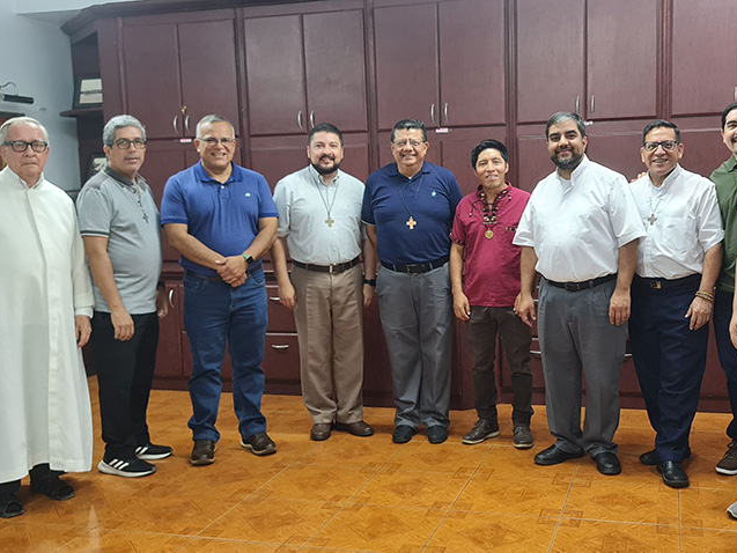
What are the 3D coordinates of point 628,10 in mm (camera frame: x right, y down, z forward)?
(1491, -1521, 4301)

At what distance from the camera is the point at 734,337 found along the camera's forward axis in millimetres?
2775

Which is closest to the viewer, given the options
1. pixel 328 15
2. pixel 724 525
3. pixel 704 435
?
pixel 724 525

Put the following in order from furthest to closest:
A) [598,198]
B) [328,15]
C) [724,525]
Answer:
[328,15] > [598,198] > [724,525]

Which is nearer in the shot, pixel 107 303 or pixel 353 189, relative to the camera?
pixel 107 303

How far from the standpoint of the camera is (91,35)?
239 inches

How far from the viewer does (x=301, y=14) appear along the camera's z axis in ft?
16.1

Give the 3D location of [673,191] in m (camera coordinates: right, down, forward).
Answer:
(1.31, -0.36, 3.20)

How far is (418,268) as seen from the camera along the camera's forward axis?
3.96 meters

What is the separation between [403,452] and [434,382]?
428mm

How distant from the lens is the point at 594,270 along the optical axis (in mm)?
3245

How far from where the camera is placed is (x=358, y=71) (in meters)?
4.83

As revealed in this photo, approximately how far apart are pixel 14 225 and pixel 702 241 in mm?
2801

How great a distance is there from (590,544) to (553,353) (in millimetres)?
1004

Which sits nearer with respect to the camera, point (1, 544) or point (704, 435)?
point (1, 544)

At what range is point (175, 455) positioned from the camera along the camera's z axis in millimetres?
3942

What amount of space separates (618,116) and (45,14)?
4.22 meters

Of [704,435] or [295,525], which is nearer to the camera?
[295,525]

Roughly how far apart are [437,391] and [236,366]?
1.05 meters

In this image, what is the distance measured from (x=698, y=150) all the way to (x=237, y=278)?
8.70ft

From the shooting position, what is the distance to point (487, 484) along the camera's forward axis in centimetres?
328

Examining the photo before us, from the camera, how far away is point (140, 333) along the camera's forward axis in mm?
3618

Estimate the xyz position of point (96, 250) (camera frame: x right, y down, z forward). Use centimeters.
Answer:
(-117, -11, 341)
